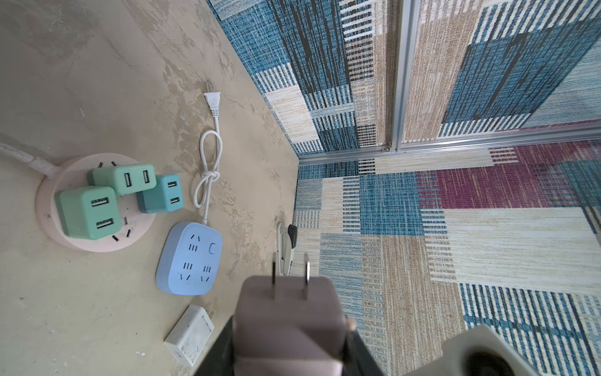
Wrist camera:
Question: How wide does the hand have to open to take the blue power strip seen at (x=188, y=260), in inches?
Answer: 3.9 in

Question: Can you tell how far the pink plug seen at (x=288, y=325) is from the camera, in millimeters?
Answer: 75 mm

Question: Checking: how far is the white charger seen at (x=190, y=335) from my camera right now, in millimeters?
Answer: 313 mm

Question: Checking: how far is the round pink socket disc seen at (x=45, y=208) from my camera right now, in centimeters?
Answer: 18.9 cm

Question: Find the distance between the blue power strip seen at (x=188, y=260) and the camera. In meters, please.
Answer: 0.317 m

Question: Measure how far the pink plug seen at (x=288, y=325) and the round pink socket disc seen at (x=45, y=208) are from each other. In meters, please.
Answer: 0.248 m

